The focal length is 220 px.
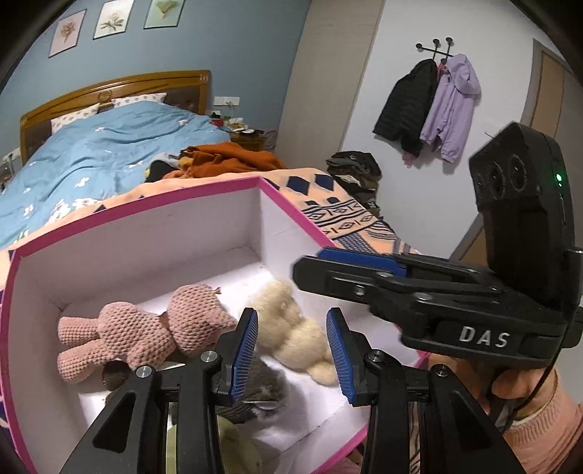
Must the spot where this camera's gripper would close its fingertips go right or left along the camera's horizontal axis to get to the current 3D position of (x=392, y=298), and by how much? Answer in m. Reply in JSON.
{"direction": "right", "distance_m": 0.038}

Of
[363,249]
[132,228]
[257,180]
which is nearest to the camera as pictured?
[132,228]

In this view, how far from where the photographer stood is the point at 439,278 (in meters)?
0.126

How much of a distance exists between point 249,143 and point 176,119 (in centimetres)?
70.3

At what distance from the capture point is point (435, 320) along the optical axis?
6.4cm

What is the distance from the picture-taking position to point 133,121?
950mm

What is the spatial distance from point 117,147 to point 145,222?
1.137 m

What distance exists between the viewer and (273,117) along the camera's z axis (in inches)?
79.93

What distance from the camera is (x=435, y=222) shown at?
1242 mm

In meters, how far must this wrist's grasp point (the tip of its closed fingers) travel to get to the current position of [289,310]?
0.056

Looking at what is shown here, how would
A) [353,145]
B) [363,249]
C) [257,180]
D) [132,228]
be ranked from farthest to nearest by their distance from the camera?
[353,145] > [363,249] > [257,180] > [132,228]

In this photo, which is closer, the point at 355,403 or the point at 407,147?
the point at 355,403

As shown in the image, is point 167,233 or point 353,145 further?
point 353,145

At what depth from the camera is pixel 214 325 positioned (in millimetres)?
161

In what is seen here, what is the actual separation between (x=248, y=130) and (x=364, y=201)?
46.28 inches

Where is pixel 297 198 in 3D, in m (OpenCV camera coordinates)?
(0.009, -0.118, 0.439)

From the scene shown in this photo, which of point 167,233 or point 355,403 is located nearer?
point 355,403

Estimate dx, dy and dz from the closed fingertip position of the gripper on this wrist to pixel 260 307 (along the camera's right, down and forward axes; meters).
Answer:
(-0.025, 0.004, 0.042)

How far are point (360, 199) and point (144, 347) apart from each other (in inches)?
60.29

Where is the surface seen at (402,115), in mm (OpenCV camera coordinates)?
(665, -857, 1041)

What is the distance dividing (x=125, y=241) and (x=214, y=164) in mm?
412

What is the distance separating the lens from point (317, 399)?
7.30 inches

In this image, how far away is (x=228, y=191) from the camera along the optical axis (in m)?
0.225

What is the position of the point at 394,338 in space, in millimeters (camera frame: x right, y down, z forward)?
(79, 63, 153)

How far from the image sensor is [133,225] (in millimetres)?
177

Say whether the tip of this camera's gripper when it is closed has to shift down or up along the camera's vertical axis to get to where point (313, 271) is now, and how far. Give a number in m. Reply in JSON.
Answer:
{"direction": "up", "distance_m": 0.028}

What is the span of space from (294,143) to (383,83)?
1.113 m
